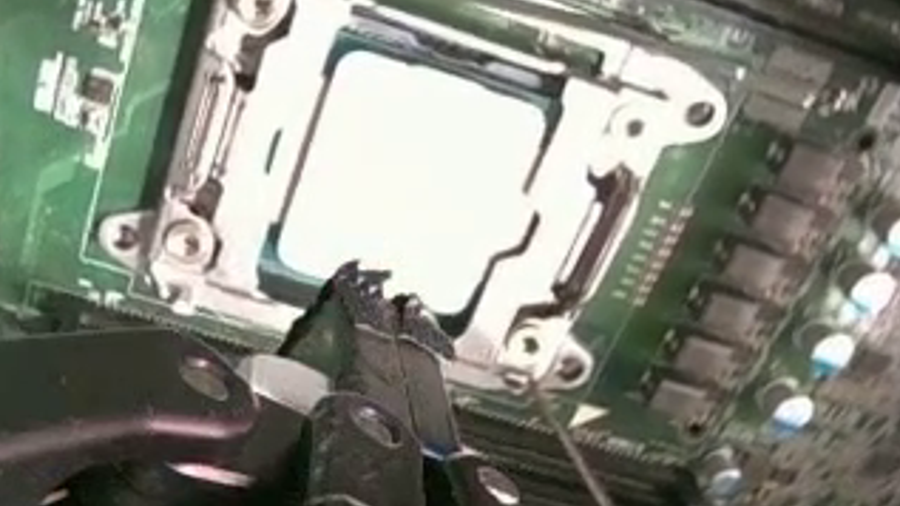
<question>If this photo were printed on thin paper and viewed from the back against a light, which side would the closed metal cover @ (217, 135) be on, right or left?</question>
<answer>right</answer>
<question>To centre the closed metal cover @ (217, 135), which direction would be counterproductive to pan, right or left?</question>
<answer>right</answer>
